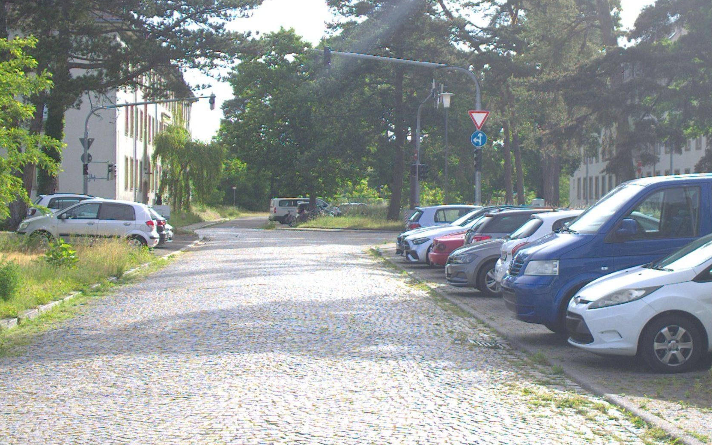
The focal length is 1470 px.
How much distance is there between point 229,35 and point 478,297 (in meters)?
35.6

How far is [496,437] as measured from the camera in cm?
985

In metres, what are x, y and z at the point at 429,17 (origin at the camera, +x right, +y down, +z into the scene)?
(3.96, -11.00, 79.43)

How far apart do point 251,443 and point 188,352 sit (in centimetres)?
579

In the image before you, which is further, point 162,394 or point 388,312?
point 388,312

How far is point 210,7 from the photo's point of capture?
2337 inches

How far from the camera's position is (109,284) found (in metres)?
25.6

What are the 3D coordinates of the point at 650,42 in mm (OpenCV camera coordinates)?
(8126, -4952, 40505)

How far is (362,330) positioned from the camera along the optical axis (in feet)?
58.1

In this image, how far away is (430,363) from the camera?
14.6 m

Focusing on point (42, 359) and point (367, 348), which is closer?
point (42, 359)

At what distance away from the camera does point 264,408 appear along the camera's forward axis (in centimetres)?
1088

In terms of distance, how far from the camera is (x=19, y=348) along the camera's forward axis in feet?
52.4

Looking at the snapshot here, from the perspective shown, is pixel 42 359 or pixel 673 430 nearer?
pixel 673 430

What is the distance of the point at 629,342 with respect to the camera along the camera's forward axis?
14.1m

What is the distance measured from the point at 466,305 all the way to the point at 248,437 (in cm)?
1412

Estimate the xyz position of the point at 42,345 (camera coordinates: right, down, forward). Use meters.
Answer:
(-3.47, 1.35, 16.26)

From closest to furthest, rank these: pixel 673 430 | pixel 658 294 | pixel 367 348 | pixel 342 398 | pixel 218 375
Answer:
pixel 673 430
pixel 342 398
pixel 218 375
pixel 658 294
pixel 367 348

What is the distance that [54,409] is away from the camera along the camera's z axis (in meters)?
10.8

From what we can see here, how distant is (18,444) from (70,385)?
133 inches

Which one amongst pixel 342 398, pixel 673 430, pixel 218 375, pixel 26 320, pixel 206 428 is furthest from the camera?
pixel 26 320

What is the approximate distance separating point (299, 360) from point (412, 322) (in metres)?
5.18

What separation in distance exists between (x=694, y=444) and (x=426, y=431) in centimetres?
180
